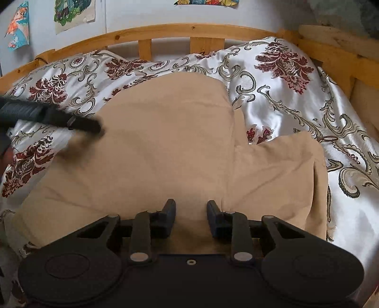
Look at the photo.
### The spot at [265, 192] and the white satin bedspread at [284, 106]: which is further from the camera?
The white satin bedspread at [284, 106]

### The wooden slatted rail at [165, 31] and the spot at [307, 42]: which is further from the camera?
The wooden slatted rail at [165, 31]

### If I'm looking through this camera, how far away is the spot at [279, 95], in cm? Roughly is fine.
Approximately 31 cm

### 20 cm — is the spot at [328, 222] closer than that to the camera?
Yep

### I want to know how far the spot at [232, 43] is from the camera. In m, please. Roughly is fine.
Approximately 0.53 m

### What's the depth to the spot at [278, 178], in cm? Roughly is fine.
Approximately 14 cm

